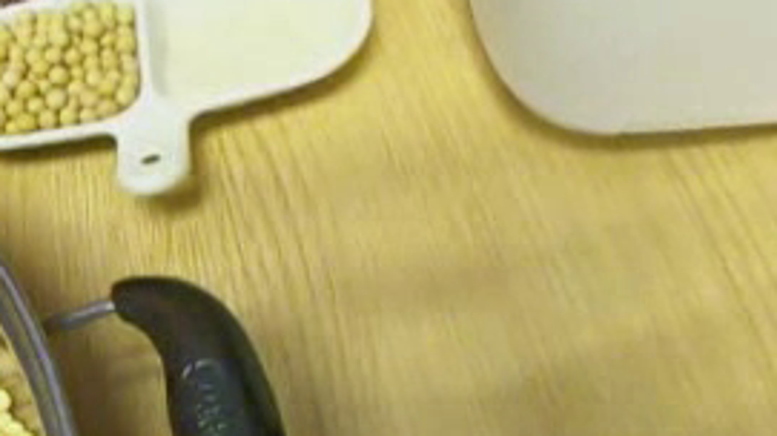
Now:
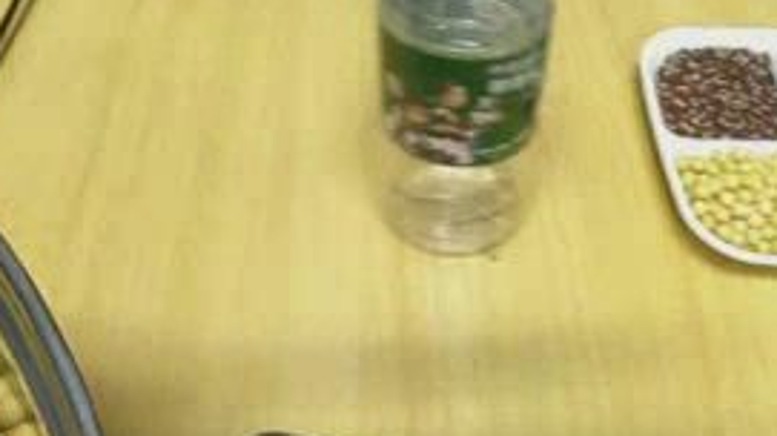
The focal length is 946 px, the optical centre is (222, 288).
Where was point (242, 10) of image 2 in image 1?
out of view
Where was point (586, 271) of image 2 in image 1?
out of view
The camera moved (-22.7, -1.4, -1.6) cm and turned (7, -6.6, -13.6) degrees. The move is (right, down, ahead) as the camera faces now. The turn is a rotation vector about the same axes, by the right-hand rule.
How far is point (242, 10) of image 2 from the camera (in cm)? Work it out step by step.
In image 1: out of view, so can't triangulate
Estimated depth ≈ 51.3 cm
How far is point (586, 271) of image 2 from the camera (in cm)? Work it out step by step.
In image 1: out of view, so can't triangulate
Estimated depth ≈ 35.1 cm
